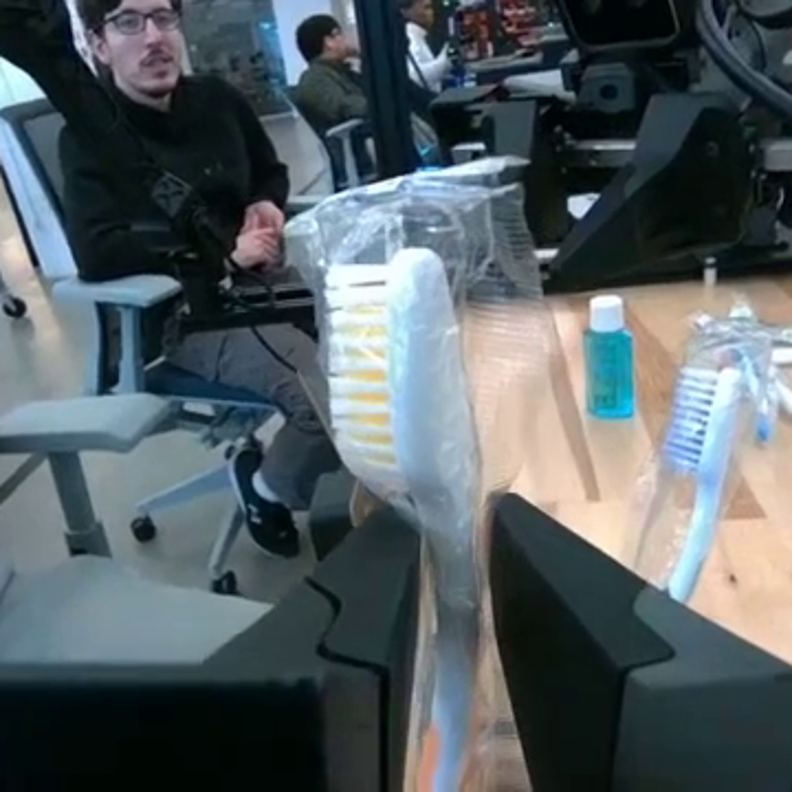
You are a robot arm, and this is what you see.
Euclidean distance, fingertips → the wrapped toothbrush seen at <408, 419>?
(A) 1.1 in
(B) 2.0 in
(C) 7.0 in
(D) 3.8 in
(A)
